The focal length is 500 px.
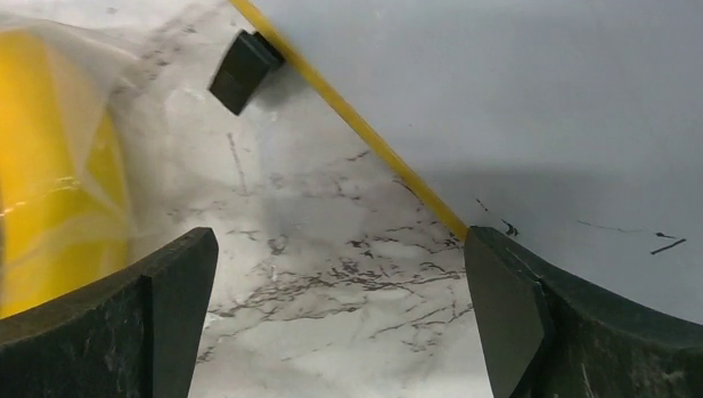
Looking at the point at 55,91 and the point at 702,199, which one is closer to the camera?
the point at 55,91

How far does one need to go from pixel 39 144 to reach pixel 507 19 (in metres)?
0.153

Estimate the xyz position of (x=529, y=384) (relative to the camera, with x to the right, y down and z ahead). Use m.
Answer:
(0.036, 0.037, 0.100)

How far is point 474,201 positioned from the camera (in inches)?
7.10

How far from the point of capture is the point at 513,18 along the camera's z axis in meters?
0.164

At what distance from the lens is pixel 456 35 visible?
6.57 inches

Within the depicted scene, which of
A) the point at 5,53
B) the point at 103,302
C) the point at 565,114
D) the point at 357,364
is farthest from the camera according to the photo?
the point at 357,364

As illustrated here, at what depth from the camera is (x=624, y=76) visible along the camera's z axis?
16.7cm

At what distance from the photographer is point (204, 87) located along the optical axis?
0.175m

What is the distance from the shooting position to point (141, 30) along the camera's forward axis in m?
0.172

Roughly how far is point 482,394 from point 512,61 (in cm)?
12.9

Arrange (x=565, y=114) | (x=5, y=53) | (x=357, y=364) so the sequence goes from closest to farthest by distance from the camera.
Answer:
(x=5, y=53)
(x=565, y=114)
(x=357, y=364)

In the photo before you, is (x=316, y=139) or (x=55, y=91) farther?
(x=316, y=139)

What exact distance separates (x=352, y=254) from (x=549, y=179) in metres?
0.077

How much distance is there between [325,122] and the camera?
176 millimetres

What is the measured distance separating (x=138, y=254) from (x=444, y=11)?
0.143 m

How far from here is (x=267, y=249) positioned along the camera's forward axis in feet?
0.617

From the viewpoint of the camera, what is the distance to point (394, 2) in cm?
16.5

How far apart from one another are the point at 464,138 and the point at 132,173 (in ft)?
0.401

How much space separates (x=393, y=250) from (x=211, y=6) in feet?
0.356

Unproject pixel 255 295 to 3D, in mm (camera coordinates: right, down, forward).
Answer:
(-37, 37, 193)

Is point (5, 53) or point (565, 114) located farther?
point (565, 114)

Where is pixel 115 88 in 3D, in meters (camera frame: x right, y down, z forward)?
(-0.085, -0.040, 0.177)
